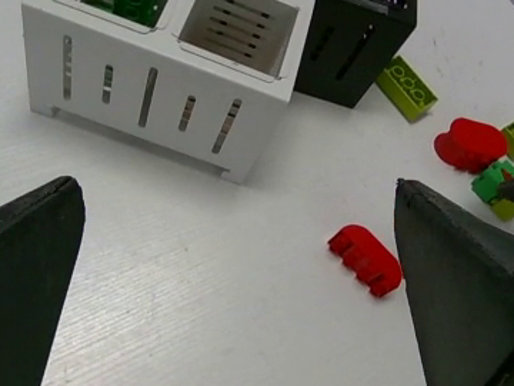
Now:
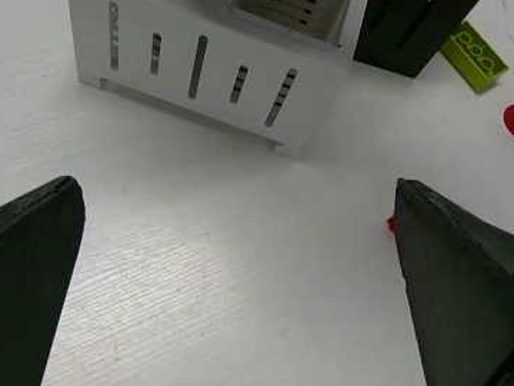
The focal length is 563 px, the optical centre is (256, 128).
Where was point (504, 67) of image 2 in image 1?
[434, 99]
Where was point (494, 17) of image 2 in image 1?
[425, 53]
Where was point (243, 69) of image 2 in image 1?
[191, 99]
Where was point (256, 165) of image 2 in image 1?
[203, 190]
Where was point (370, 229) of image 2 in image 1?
[312, 251]
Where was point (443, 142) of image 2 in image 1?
[379, 168]
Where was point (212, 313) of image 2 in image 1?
[160, 334]
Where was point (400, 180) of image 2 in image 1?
on the gripper
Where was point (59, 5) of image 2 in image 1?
[11, 36]
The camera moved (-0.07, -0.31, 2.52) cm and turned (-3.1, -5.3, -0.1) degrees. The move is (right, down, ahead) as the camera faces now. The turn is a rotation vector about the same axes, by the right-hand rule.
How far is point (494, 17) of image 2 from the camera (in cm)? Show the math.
Same point in image 1: (425, 53)
Lens distortion: small
Corrected for the turn = (425, 53) rotated by (3.1, 5.3, 0.1) degrees = (486, 19)
Parallax in x = 486 - 494 = -8 px, too small to triangulate
Estimated depth ~ 58.7 cm
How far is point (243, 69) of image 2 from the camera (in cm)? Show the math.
Same point in image 1: (191, 99)
Lens distortion: small
Corrected for the turn = (191, 99) rotated by (3.1, 5.3, 0.1) degrees = (243, 69)
Parallax in x = 243 - 243 = 0 px, too small to triangulate
Estimated depth ~ 38.6 cm
